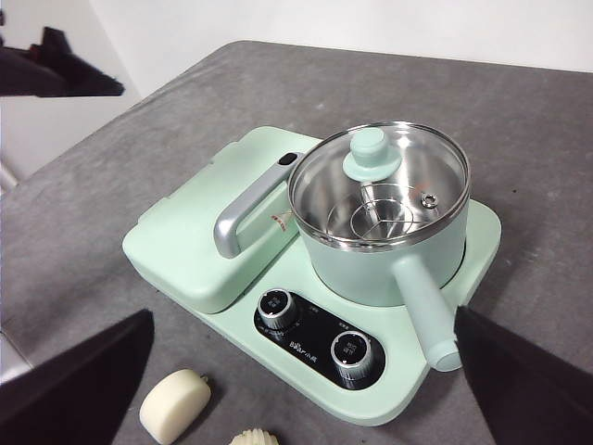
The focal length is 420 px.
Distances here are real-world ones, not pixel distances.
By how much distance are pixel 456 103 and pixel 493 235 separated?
32.8 cm

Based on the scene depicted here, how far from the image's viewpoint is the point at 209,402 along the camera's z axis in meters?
0.412

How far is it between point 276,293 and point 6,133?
1.362 m

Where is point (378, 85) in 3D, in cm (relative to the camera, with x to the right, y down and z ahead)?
(13.4, -24.5, 75.5)

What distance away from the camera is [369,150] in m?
0.328

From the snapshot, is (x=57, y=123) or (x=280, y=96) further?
(x=57, y=123)

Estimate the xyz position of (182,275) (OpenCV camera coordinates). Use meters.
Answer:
(-0.121, 0.054, 0.417)

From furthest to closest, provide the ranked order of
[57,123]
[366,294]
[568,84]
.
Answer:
[57,123]
[568,84]
[366,294]

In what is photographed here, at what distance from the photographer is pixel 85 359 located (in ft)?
0.300

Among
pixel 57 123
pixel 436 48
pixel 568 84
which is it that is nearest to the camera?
pixel 568 84

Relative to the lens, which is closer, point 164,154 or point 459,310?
point 459,310

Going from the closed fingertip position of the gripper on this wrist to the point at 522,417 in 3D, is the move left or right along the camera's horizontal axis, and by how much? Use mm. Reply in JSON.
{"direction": "right", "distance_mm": 46}

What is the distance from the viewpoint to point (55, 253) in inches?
24.88

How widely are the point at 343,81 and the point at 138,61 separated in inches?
38.98

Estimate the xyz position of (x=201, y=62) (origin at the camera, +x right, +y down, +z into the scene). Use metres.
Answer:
(-0.250, -0.388, 1.024)

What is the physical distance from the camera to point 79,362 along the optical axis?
9.0 cm

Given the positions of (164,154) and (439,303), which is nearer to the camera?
(439,303)

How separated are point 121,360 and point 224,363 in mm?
354

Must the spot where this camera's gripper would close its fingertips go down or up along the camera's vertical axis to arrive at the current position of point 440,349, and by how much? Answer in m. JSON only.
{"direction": "down", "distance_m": 0.054}

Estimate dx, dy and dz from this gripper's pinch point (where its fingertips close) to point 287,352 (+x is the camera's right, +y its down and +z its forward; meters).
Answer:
(-0.015, 0.086, 0.244)

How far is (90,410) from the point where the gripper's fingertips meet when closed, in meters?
0.058

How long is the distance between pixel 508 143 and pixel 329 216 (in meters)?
0.325

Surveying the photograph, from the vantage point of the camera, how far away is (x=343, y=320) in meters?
0.377

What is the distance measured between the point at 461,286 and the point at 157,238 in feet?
1.043

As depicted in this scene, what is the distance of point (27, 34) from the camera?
1.285 m

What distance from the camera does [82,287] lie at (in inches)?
22.29

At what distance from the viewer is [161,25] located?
49.29 inches
